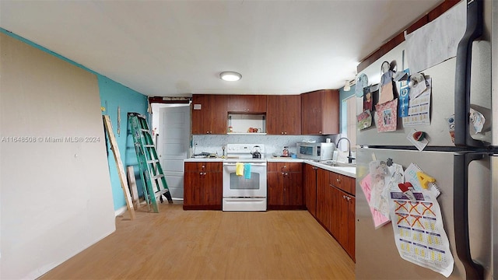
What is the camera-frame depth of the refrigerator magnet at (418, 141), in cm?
84.2
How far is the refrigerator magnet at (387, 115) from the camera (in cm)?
100.5
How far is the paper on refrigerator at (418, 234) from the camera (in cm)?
80.2
